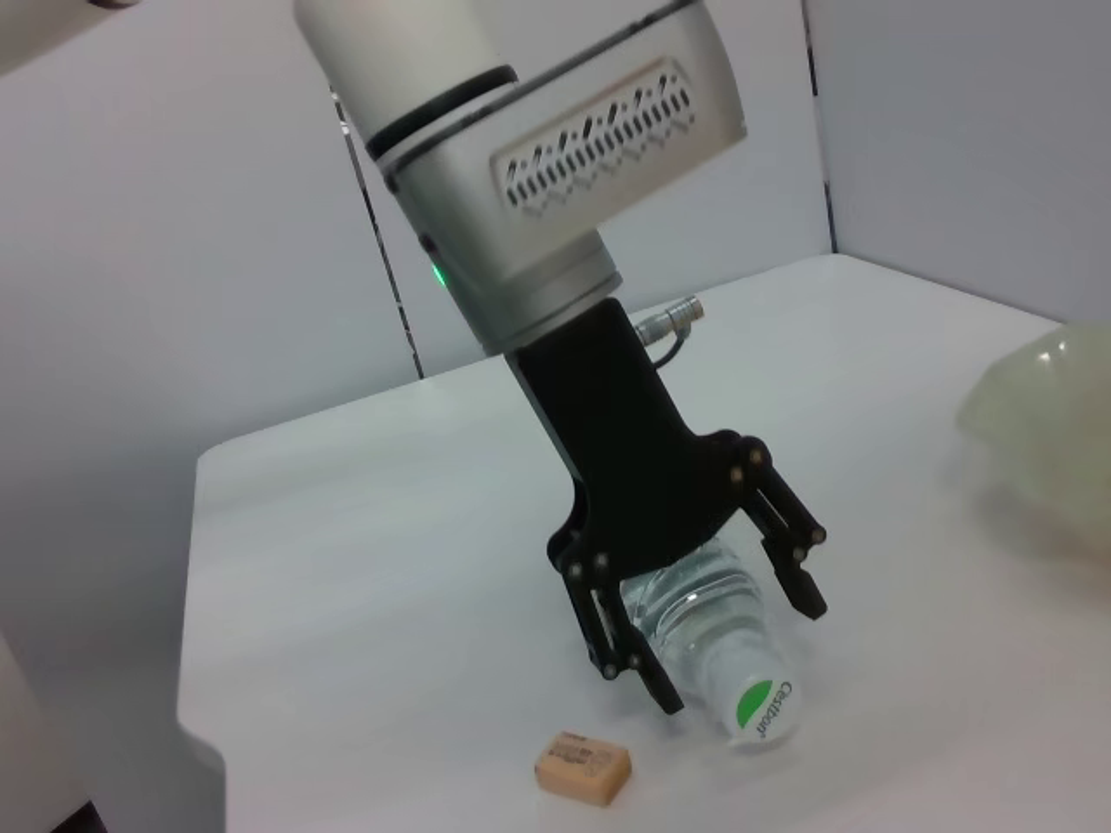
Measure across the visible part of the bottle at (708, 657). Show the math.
Real span ≈ 4.5 cm
Edges: (668, 676), (766, 630)
Apparent span = √((766 - 668)² + (676 - 630)²) = 108 px
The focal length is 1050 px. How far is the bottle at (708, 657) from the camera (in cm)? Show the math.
Distance from the camera = focal length · real span / apparent span = 1050 · 4.5 / 108 = 43.8 cm
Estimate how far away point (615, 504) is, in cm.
38.2
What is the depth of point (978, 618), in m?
0.459
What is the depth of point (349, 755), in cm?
46.6
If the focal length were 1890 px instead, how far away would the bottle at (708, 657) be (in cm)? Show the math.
Distance from the camera = focal length · real span / apparent span = 1890 · 4.5 / 108 = 78.8 cm
